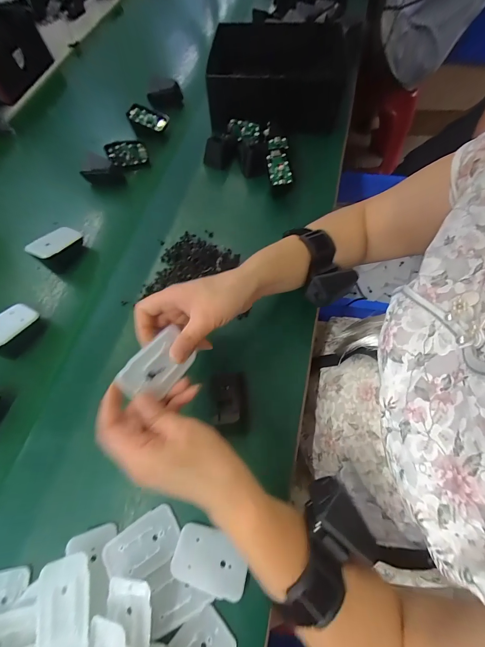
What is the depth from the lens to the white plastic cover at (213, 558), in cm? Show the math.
Opposite edges: (174, 550), (246, 574)
Actual size parallel to the image plane ≈ 7.2 cm
Apparent size = √((246 - 174)² + (574 - 550)²) = 76 px
Focal length ≈ 270 px
Distance from the camera = focal length × actual size / apparent size = 270 × 7.2 / 76 = 25.6 cm
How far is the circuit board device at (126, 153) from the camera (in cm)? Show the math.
Opposite edges: (106, 156), (147, 153)
Actual size parallel to the image plane ≈ 7.3 cm
Apparent size = √((147 - 106)² + (156 - 153)²) = 41 px
Distance from the camera = focal length × actual size / apparent size = 270 × 7.3 / 41 = 48.1 cm
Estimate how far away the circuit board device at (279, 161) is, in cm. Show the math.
Opposite edges: (275, 136), (282, 187)
Actual size parallel to the image plane ≈ 8.2 cm
Apparent size = √((282 - 275)² + (187 - 136)²) = 51 px
Distance from the camera = focal length × actual size / apparent size = 270 × 8.2 / 51 = 43.4 cm
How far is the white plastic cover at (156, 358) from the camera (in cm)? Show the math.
Opposite edges: (118, 388), (179, 329)
Actual size parallel to the image plane ≈ 7.7 cm
Apparent size = √((179 - 118)² + (388 - 329)²) = 85 px
Distance from the camera = focal length × actual size / apparent size = 270 × 7.7 / 85 = 24.5 cm
